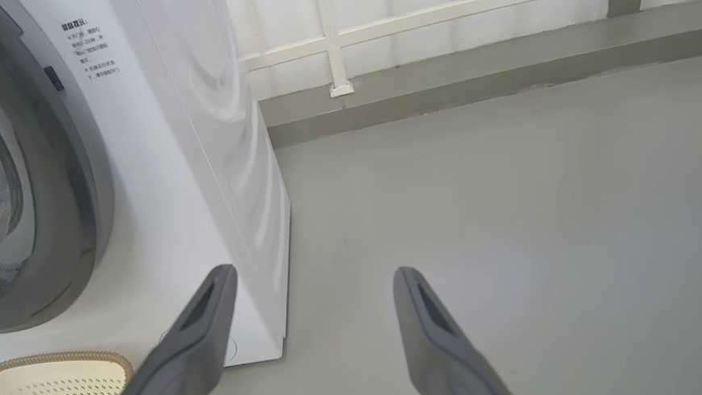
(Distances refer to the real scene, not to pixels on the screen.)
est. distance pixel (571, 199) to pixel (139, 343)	71.5 cm
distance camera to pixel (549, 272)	60.0 cm
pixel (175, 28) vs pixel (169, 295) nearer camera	pixel (175, 28)
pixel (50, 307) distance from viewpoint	36.9 cm
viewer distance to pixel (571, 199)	71.7 cm
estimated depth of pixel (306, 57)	109.7 cm
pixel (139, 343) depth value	47.9 cm
